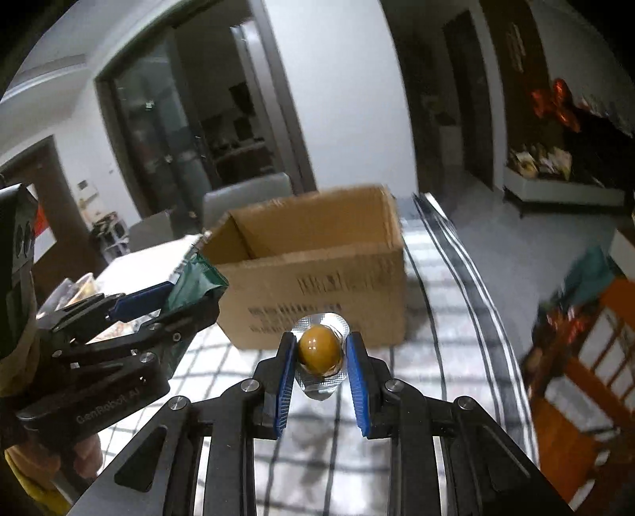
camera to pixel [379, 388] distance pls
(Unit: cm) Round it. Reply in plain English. Looking through the camera, pixel [379, 388] is about 8 centimeters away.
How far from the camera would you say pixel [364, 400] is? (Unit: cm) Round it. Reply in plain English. In this image, the depth of pixel [364, 400] is roughly 7 centimeters.
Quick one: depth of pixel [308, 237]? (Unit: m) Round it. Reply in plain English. From the lens, pixel [308, 237] is about 0.36 meters away.
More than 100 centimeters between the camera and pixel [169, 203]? yep
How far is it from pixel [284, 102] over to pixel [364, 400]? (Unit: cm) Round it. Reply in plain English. The 3D distance between pixel [284, 102] and pixel [364, 400] comes to 142 centimeters.
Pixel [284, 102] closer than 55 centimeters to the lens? nope
